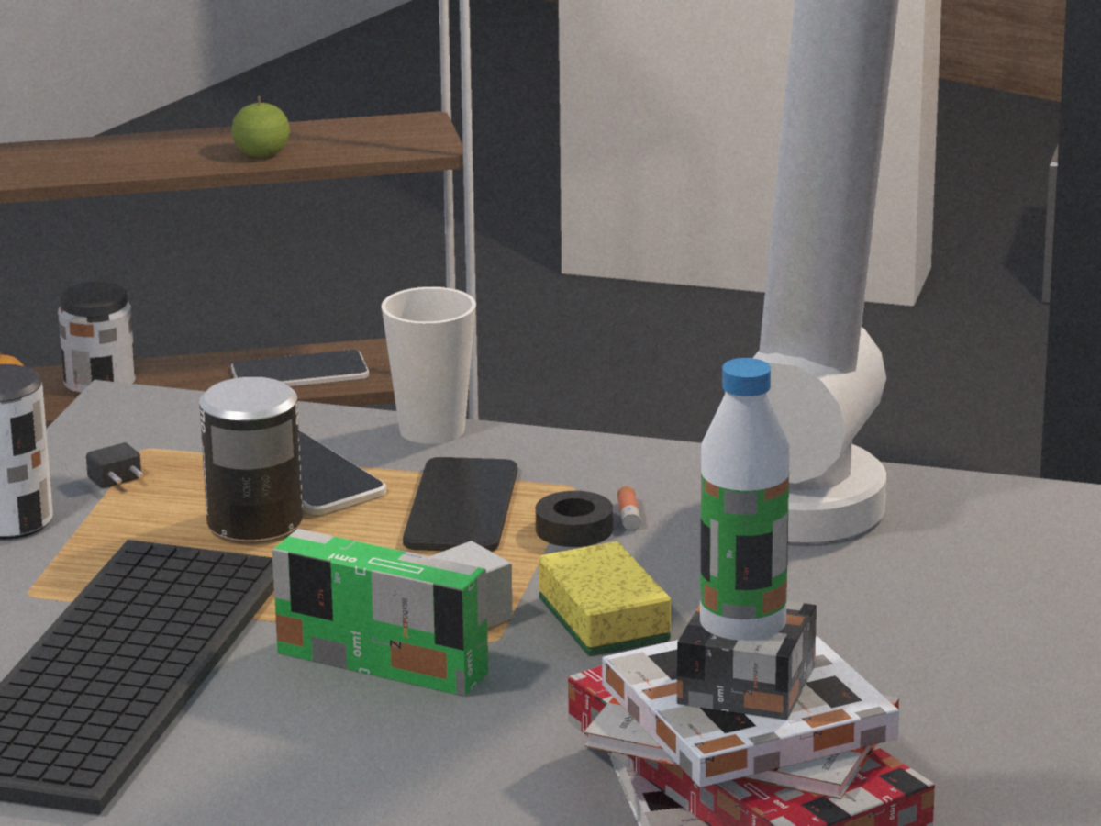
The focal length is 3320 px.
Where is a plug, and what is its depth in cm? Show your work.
Position in the image: (114, 464)
Endpoints: (87, 472), (139, 458)
Span in the image = √((139 − 87)² + (472 − 458)²) = 54 px
Physical span ≈ 4.3 cm
Depth = focal length × physical span / span in the image = 3320 × 4.3 / 54 = 264.4 cm
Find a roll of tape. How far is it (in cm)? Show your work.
Position in the image: (573, 519)
Endpoints: (535, 518), (612, 518)
Span in the image = 612 − 535 = 77 px
Physical span ≈ 5.9 cm
Depth = focal length × physical span / span in the image = 3320 × 5.9 / 77 = 254.4 cm
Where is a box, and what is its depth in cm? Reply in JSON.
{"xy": [748, 666], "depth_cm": 209.8}
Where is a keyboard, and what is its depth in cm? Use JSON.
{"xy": [120, 669], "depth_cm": 232.8}
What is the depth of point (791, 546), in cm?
252.6
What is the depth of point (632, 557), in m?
2.436
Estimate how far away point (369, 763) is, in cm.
223.9
